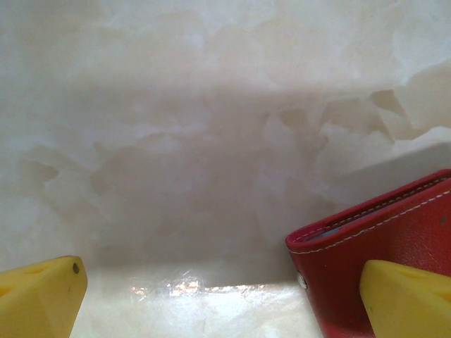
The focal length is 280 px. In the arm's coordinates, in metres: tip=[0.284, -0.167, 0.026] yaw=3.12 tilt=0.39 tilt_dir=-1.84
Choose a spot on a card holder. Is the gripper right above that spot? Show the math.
Card holder: pixel (402, 227)
Going straight down, the gripper lands at: (219, 255)
Gap right in the image ~ 0.061 m
Gap up in the image ~ 0.015 m
Image right, in the arm's axes = (cos(yaw), sin(yaw)) = (cos(3.12), sin(3.12)) = (-1.000, 0.022)
Image up, in the arm's axes = (-sin(yaw), cos(yaw)) = (-0.022, -1.000)
Move = gap right * image right + gap up * image up = 0.061 * (-1.000, 0.022) + 0.015 * (-0.022, -1.000) = (-0.061, -0.014) m
Goal = tip + move = (0.284, -0.167) + (-0.061, -0.014) = (0.223, -0.181) m
Distance to move = sqrt((-0.061)**2 + (-0.014)**2) = 0.063 m
Lined up (within 0.02 m)? 0.063 >= 0.02, so no
